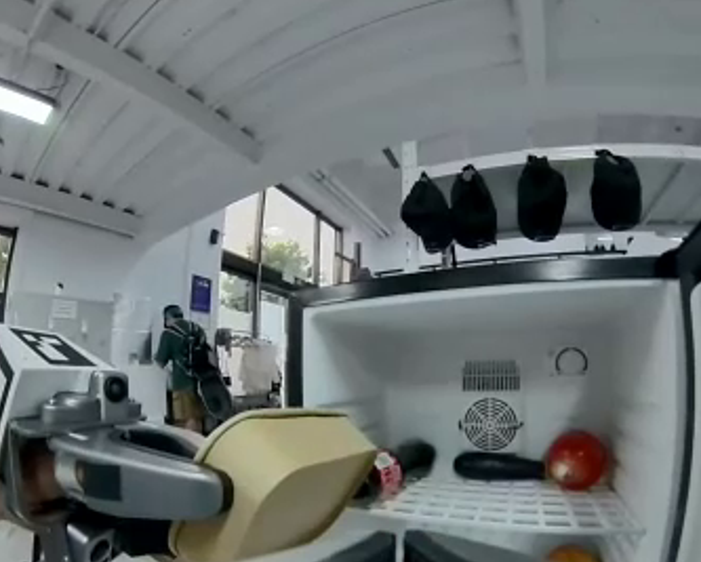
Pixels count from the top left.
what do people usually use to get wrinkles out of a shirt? an iron
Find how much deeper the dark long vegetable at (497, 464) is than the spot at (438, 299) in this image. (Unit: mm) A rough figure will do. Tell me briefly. Looks like 74mm.
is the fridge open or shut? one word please open
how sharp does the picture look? it's a bit soft and low-res, though the main things are still easy to make out.
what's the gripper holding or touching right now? it's touching a beige, box-like object.
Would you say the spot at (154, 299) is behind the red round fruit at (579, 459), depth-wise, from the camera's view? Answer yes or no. Yes.
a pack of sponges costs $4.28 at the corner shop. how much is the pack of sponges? the pack of sponges costs $4.28.
